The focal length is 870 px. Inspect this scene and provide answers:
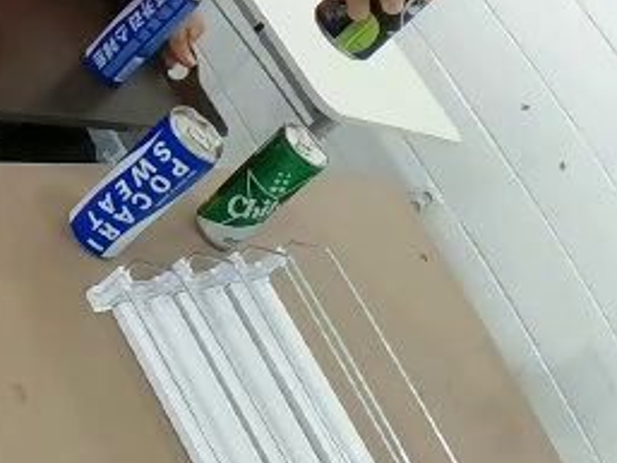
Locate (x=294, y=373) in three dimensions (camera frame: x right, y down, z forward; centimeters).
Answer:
(-1.2, 12.4, 76.1)

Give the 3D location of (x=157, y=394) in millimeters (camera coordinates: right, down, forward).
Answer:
(-110, 119, 622)

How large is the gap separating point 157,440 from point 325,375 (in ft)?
0.814

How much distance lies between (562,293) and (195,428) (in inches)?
62.64

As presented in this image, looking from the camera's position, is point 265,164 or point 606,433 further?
point 606,433

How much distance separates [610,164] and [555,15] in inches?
14.74

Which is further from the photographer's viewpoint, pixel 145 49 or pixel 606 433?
pixel 606 433

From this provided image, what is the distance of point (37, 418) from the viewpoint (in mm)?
525

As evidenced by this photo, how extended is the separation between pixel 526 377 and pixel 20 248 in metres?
1.727

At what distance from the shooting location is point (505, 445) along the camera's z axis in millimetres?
1038

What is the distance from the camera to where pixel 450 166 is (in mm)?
2179

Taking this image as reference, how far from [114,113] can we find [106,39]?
82mm

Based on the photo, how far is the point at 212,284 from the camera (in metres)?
0.743

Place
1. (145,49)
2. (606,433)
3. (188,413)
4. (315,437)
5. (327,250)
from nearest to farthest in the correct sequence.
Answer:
(188,413), (315,437), (145,49), (327,250), (606,433)

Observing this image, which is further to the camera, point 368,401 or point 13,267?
point 368,401

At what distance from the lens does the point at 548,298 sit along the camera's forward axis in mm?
2071

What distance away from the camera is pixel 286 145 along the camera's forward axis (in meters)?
0.743

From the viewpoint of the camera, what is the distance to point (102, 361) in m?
0.600

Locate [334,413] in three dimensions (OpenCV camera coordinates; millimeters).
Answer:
(25, 164, 776)

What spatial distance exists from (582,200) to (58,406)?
5.544ft

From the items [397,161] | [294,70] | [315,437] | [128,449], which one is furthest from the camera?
[397,161]

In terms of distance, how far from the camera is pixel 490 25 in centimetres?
209.0

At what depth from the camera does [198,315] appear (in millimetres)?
701
